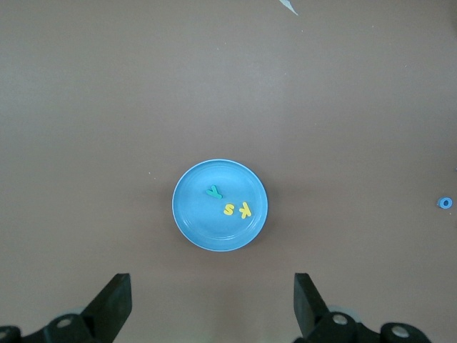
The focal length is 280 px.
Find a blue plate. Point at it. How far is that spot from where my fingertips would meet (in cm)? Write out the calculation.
Where the fingertips would meet: pixel (213, 279), depth ~ 16.4 cm
Blue plate: pixel (219, 205), depth ~ 59.3 cm
Ahead = object depth - fingertip depth = 59.3 - 16.4 = 42.9 cm
Right of the fingertips ~ -1.3 cm
Down from the fingertips ~ 0.4 cm
Total distance = sqrt(ahead**2 + right**2 + down**2) = sqrt(42.9**2 + (-1.3)**2 + 0.4**2) = 42.9 cm
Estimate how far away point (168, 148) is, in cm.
58.1
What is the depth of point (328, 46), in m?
0.537
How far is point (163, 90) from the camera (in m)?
0.560
